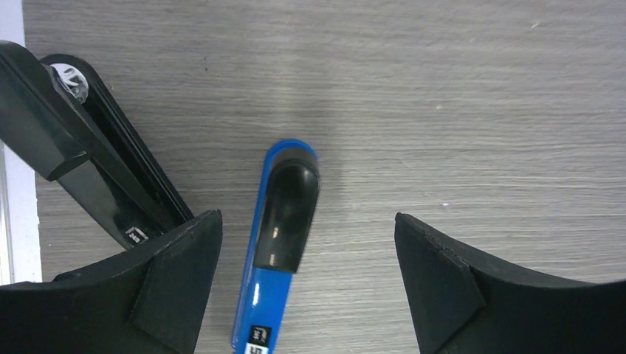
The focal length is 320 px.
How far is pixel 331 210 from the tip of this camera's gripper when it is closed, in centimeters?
8.2

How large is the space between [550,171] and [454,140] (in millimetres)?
85

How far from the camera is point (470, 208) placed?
0.795 ft

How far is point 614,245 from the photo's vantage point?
0.261 meters

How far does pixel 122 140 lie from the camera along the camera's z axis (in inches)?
7.84

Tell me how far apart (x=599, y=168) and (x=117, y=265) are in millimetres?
328

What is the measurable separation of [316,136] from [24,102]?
0.154m

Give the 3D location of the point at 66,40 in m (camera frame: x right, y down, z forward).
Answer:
(-0.154, -0.087, 0.198)

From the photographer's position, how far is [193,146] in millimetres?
214

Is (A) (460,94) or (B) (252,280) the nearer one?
(B) (252,280)

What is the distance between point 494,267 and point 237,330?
164 mm

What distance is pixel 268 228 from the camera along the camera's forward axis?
166 mm

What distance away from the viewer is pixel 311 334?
0.238 meters

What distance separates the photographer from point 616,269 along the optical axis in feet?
0.865

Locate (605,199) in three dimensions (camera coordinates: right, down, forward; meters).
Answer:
(0.237, 0.016, 0.255)

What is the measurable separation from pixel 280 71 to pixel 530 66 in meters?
0.185

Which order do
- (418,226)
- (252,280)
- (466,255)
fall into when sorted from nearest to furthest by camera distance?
(466,255) < (418,226) < (252,280)

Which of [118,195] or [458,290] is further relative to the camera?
[118,195]

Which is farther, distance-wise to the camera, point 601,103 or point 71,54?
point 601,103

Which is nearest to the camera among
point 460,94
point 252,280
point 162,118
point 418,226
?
point 418,226

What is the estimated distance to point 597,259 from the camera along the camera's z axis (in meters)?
0.261

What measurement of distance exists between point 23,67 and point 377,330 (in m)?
0.265

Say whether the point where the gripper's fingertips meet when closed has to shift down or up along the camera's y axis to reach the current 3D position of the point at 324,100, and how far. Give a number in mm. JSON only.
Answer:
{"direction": "up", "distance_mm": 72}

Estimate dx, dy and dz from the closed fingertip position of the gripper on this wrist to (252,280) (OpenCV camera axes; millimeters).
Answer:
(-32, 40, 30)

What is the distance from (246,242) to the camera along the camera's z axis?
0.225m

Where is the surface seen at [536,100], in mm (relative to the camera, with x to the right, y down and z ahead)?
(169, -59, 238)

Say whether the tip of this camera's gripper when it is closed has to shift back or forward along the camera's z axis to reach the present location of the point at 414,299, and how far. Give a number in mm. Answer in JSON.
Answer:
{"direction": "back", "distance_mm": 30}
